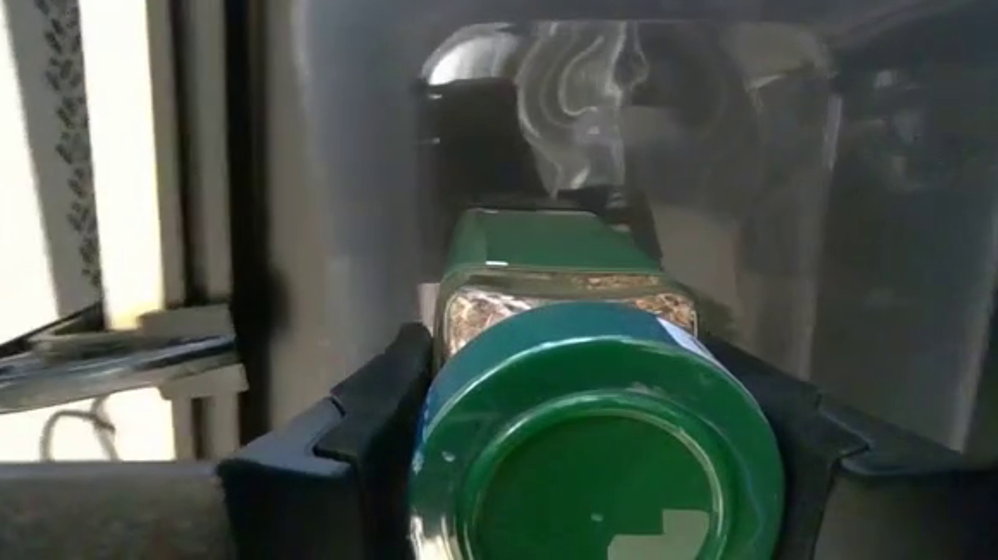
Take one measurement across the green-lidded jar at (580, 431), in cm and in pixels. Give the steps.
Actual size: about 3.9 cm
Opposite edges: (419, 431), (770, 431)
Apparent size = 770 - 419 = 351 px
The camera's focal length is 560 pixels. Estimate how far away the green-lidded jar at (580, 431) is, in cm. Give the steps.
Distance from the camera = focal length * actual size / apparent size = 560 * 3.9 / 351 = 6.2 cm
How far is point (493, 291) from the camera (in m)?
0.084
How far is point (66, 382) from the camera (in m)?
0.136
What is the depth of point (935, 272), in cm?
17.9
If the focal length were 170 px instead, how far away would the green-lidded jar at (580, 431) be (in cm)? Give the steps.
Distance from the camera = focal length * actual size / apparent size = 170 * 3.9 / 351 = 1.9 cm
